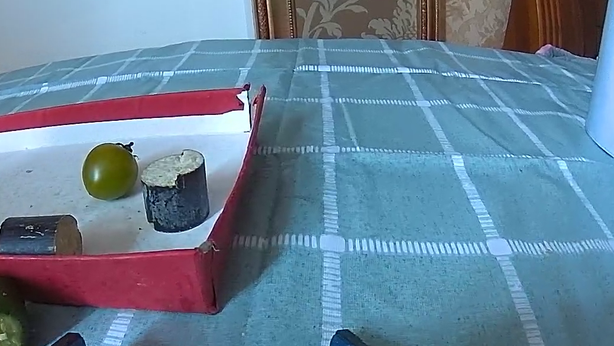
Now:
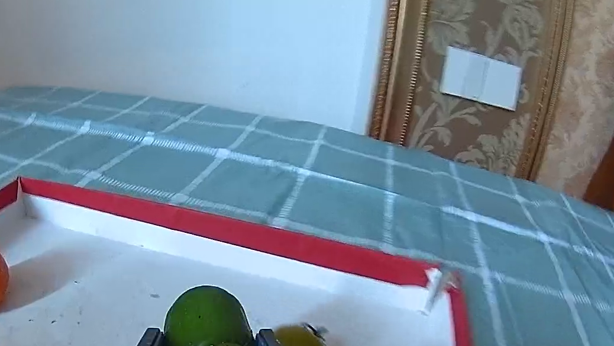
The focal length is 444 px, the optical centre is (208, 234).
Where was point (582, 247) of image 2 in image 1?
[452, 72]
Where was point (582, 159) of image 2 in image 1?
[487, 24]
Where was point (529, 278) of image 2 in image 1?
[376, 97]
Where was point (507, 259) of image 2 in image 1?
[356, 88]
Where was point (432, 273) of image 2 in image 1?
[242, 95]
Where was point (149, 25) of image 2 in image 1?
[46, 6]
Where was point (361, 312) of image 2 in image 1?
[189, 140]
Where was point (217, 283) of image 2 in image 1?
[76, 151]
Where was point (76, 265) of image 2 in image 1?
out of view
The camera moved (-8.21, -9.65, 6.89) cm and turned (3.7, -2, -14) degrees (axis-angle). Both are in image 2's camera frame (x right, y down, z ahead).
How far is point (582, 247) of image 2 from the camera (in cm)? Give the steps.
In image 1: (452, 72)
Lens distortion: too large to triangulate
Depth by eye: about 35.4 cm
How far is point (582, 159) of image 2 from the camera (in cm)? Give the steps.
In image 1: (487, 24)
Lens distortion: too large to triangulate
Depth by eye: about 76.0 cm
